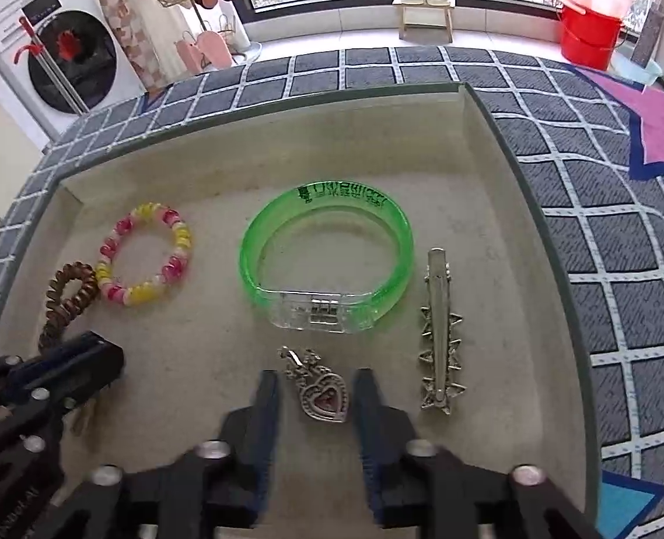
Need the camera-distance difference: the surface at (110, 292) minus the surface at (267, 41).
-149.3 cm.
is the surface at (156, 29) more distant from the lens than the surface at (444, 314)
Yep.
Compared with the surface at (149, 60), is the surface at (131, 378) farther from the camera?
Nope.
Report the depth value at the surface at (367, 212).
16.8 cm.
